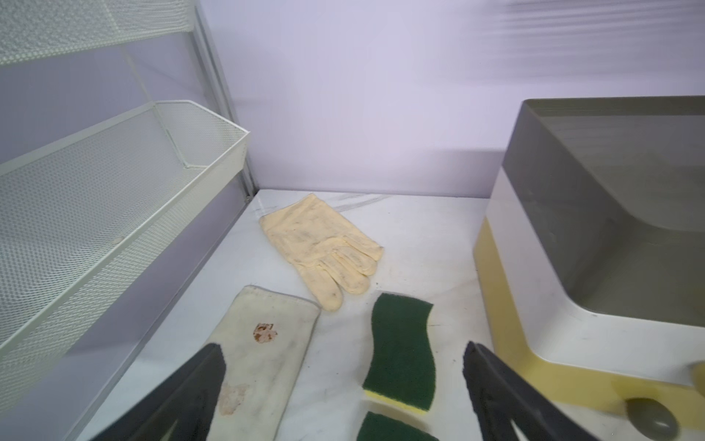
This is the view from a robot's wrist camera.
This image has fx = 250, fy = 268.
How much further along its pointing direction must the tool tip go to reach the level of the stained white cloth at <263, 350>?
14.1 centimeters

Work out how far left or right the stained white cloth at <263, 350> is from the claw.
left 10.3 centimeters

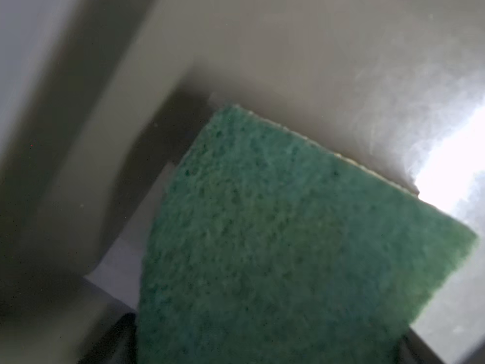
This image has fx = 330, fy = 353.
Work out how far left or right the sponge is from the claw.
right 0.5 centimeters

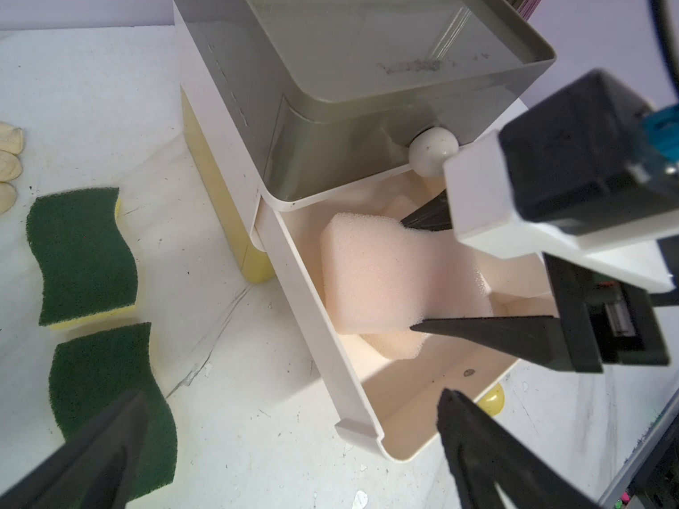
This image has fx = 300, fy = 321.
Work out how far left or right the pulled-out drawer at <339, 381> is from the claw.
right 2.6 centimeters

